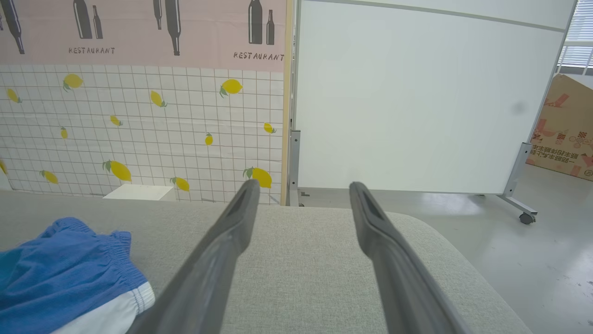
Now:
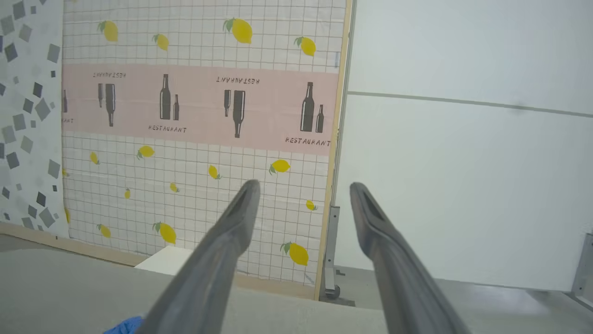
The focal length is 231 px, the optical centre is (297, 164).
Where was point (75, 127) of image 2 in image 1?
out of view
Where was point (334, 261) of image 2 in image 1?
[298, 183]
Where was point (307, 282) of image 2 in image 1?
[272, 202]
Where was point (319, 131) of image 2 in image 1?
[271, 42]
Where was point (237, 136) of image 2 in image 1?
[177, 54]
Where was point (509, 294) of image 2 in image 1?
[452, 198]
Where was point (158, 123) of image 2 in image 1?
[79, 44]
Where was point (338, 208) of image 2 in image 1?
[298, 132]
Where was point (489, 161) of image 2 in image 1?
[444, 73]
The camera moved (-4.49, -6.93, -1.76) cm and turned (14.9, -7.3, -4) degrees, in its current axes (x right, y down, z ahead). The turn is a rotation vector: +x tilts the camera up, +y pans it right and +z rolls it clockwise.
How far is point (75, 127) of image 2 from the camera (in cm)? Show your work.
In image 1: out of view, so can't triangulate
Depth by eye ≈ 100.2 cm
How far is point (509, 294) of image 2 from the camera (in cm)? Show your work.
In image 1: (452, 198)
Lens distortion: too large to triangulate
Depth by eye ≈ 99.8 cm
